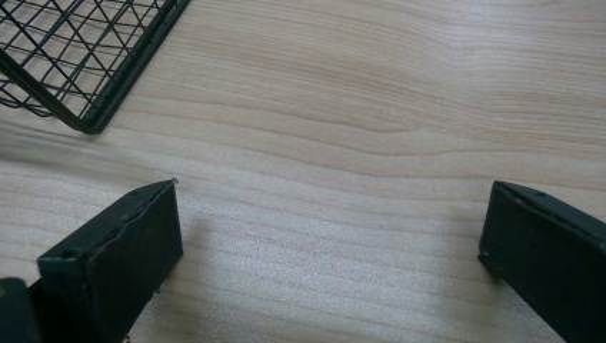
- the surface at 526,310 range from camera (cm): 9
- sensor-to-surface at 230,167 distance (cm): 11
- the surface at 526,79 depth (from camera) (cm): 13
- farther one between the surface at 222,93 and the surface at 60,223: surface at 222,93
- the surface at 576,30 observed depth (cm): 14
